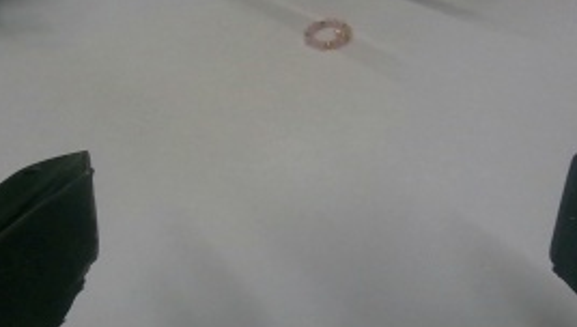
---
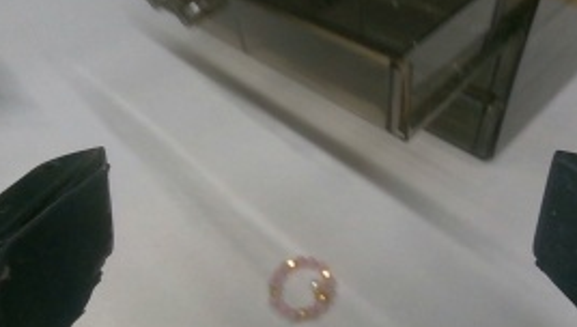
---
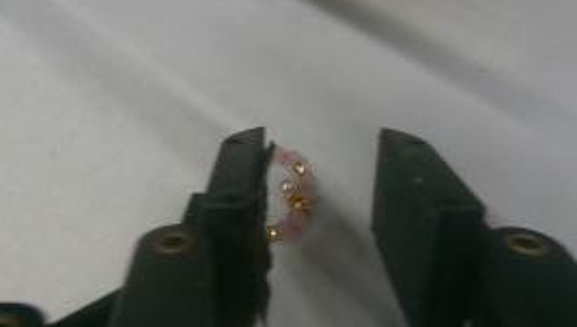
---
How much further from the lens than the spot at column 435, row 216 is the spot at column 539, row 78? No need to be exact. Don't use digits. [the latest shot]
Sixty-seven millimetres
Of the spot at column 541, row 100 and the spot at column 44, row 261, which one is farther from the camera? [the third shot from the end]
The spot at column 541, row 100
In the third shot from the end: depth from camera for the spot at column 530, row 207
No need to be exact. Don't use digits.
One hundred seventy millimetres
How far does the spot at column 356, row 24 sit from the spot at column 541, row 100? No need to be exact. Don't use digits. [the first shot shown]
One hundred six millimetres
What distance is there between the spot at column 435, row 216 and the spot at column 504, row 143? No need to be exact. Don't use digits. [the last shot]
Seventy-one millimetres
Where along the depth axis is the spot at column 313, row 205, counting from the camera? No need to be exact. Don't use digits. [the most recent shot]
One hundred twenty-seven millimetres
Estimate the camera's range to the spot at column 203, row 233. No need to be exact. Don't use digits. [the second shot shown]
Two hundred thirteen millimetres
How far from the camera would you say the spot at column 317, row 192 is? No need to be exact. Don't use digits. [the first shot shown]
One hundred eighty-three millimetres
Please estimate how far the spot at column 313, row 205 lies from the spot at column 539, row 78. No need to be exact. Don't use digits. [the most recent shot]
Seventy-seven millimetres
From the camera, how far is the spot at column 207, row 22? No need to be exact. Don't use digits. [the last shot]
One hundred sixty millimetres
